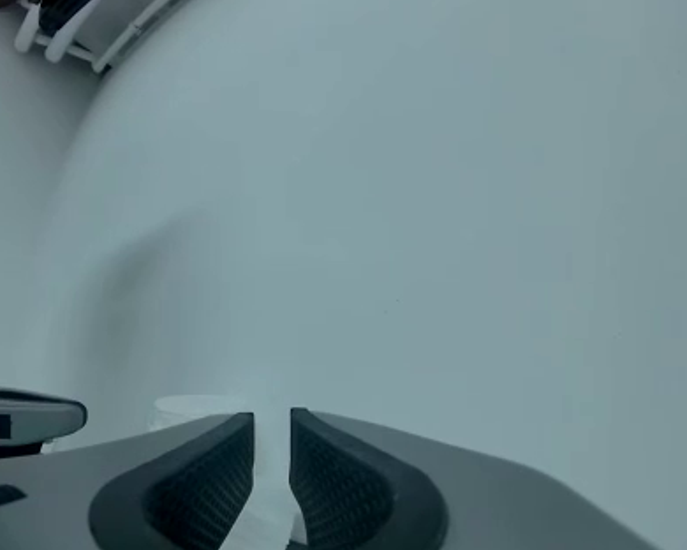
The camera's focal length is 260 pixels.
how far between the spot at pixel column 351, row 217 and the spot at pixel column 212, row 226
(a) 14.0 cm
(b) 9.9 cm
(a) 14.0 cm
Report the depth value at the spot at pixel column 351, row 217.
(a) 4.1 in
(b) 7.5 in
(b) 7.5 in
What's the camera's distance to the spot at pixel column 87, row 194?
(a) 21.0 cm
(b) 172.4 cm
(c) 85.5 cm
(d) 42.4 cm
(d) 42.4 cm
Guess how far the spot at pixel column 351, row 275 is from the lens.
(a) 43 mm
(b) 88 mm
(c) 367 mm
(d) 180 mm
(d) 180 mm
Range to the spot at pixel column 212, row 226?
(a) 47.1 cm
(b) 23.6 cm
(b) 23.6 cm
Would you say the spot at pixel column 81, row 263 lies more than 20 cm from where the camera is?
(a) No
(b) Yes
(b) Yes
